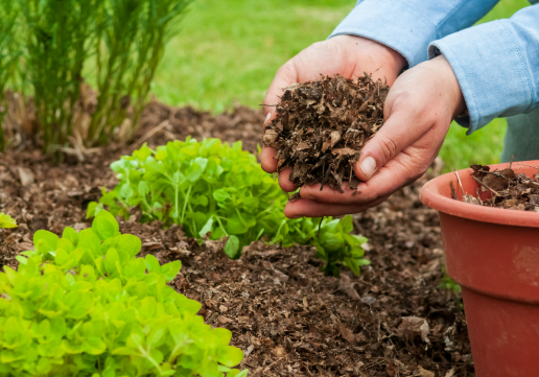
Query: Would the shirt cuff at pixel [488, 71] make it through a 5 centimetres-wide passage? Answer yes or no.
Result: no
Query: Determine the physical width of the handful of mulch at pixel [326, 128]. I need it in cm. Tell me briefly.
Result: 11.1 centimetres
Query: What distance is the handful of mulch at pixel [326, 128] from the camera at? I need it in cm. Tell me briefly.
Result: It's about 70.4 centimetres away.
